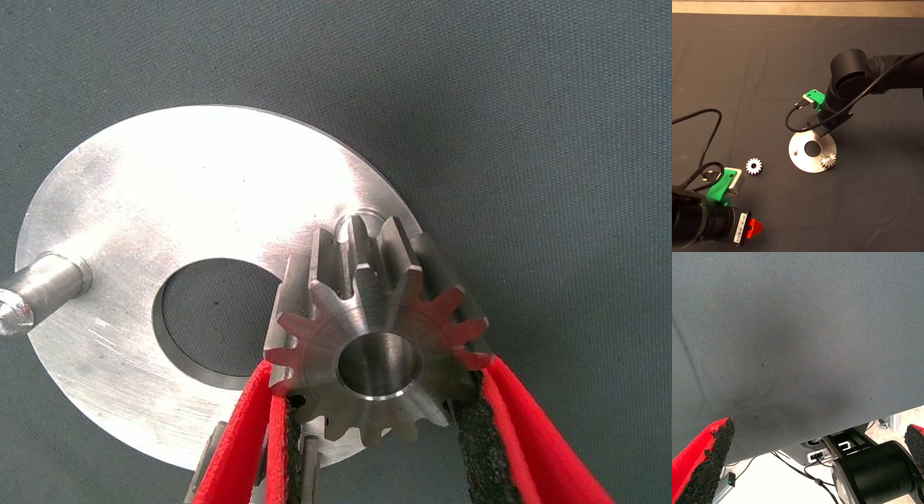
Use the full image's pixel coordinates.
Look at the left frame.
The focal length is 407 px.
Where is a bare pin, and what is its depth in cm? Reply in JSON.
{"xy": [43, 289], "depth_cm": 10.8}
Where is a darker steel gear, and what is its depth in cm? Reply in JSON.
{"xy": [378, 315], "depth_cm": 7.0}
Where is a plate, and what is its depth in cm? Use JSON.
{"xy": [189, 189], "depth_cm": 11.6}
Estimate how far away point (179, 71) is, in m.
0.110
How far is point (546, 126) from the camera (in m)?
0.114
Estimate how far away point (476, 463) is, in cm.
7.4
